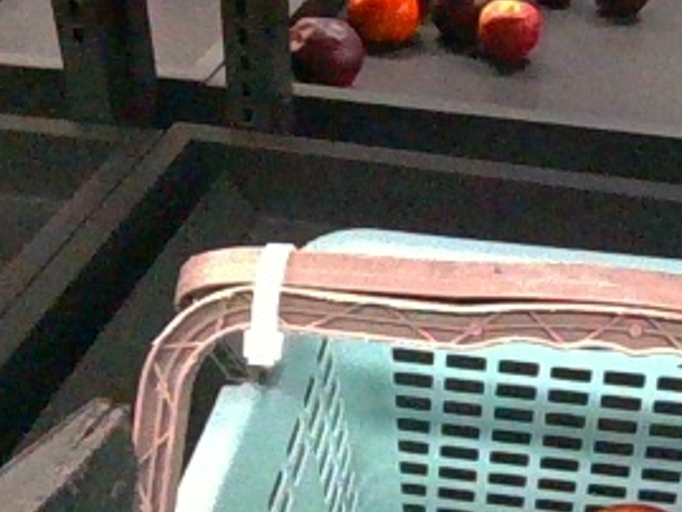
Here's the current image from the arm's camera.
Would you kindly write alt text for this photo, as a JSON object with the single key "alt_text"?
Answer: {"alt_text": "A teal plastic basket with a pinkish-brown handle in front of dark frames, with red, orange and dark purple fruit on a grey surface behind."}
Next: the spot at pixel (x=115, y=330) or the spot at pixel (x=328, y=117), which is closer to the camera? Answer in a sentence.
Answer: Out of the spot at pixel (x=115, y=330) and the spot at pixel (x=328, y=117), closest to the camera is the spot at pixel (x=115, y=330).
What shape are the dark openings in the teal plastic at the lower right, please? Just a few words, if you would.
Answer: Roughly rectangular
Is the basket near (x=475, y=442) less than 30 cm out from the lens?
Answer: no
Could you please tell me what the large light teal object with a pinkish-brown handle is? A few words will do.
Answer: A plastic basket
